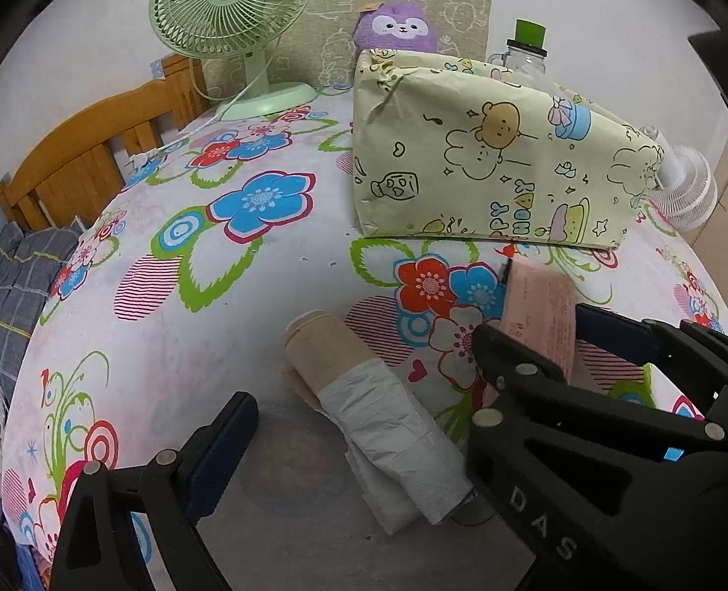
Work out which of the pink packet @ (540, 306) and point (177, 478) is closer to the camera.
That's point (177, 478).

Okay, point (275, 468) versus the bag @ (490, 166): which one's closer to the camera?
Point (275, 468) is nearer the lens.

So how far away from us is the flowered tablecloth @ (173, 341) in this picture?
13.2 cm, roughly.

Depth reading at point (251, 91)?
36.7 cm.

Is it point (265, 360) or point (398, 534) that's farther from the camera?
Point (265, 360) is further.

How far does the bag @ (490, 166) sit from the pink packet @ (540, 306)?
I get 7.3 cm.

How much distance separates the camera from point (219, 395)?
Looks like 11.5 cm.

